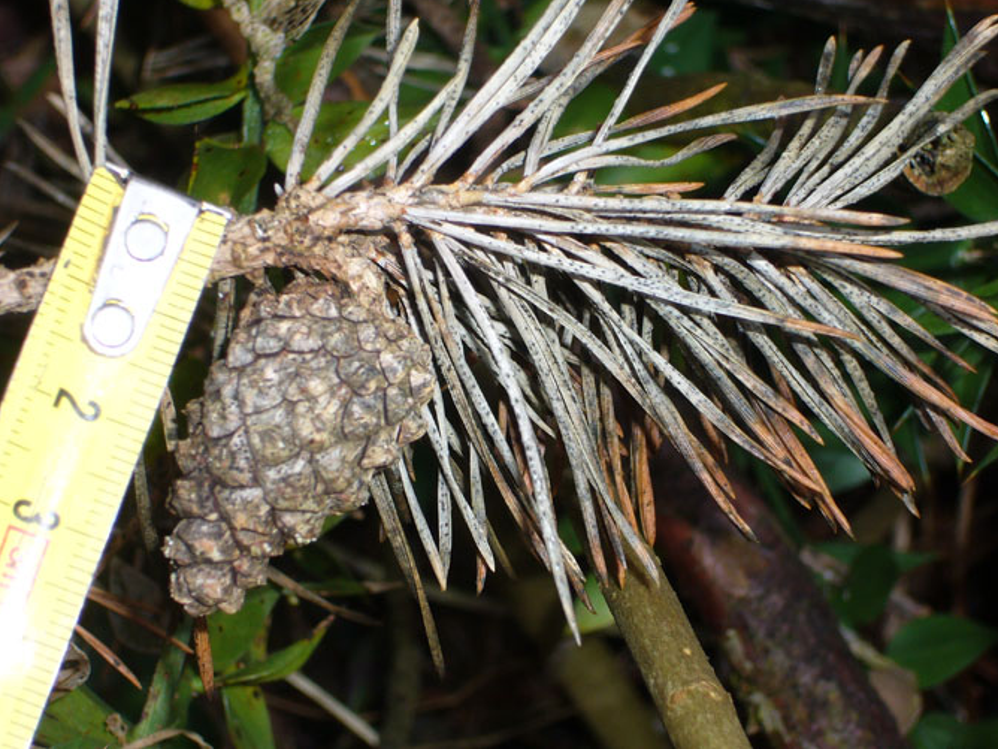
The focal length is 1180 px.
distance the metal grommet on tape @ column 136, row 263 and the pine cone @ column 290, row 434 approx. 20 mm
Tell me the distance from the viewpoint to the metal grommet on tape @ column 136, row 263. approx. 99 mm
i need the depth for the pine cone @ column 290, row 434 approx. 93 mm
How far back from the lens is the thick branch @ column 767, row 619? approx. 145 mm
Where along the depth axis is pixel column 23, row 588, counting from the camera? approx. 98 mm
For the broad green leaf @ column 330, row 135 and pixel column 212, row 456, how much farther from the camera is the first? approx. 34 mm
distance from the broad green leaf @ column 330, row 135 to the thick branch @ column 767, row 619? approx. 78 mm
